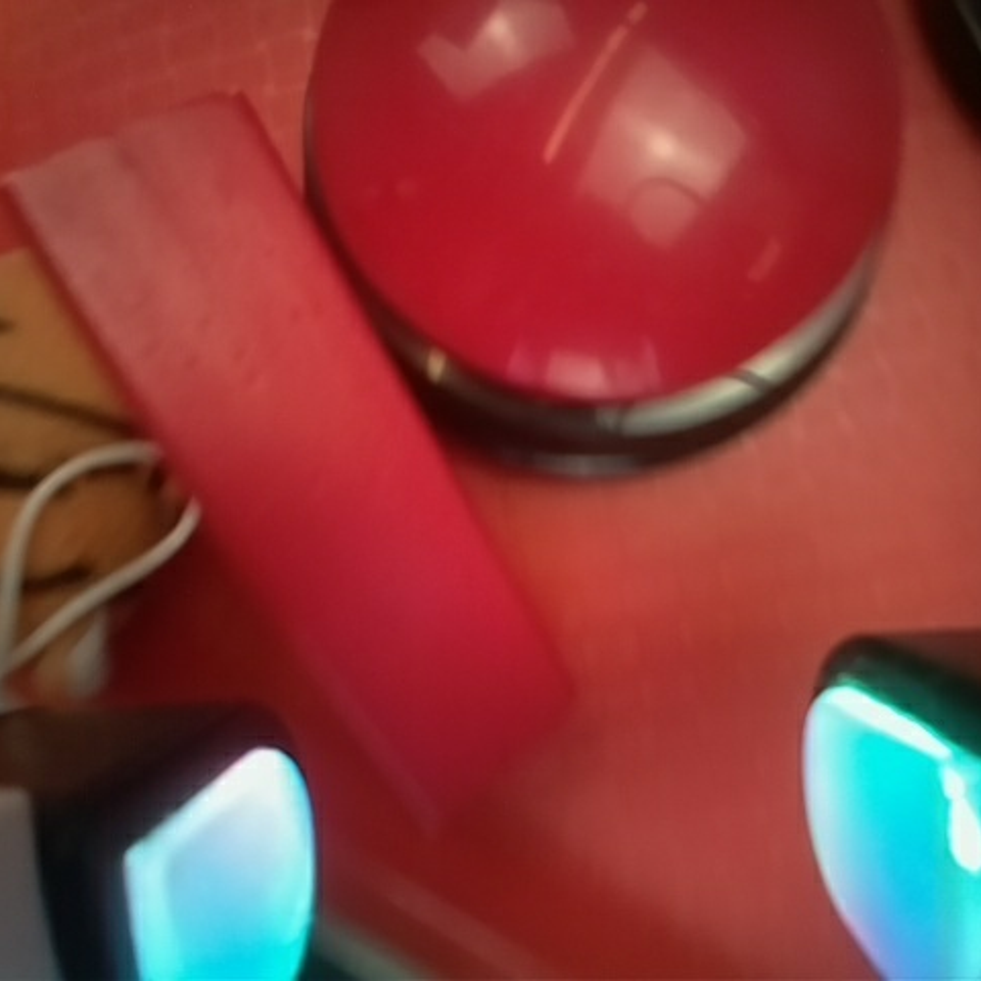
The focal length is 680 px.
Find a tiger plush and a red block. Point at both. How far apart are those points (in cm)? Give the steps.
Tiger plush: pixel (31, 399), depth ≈ 7.8 cm
Red block: pixel (176, 234), depth ≈ 7.3 cm
Offset across the image ≈ 2.8 cm
Depth offset = 7.8 - 7.3 = 0.5 cm
Total distance = √(offset across the image² + depth offset²) = √(2.8² + 0.5²) = 2.8 cm
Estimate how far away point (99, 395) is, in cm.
8.0
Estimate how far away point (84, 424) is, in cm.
8.1
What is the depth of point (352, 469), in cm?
8.3
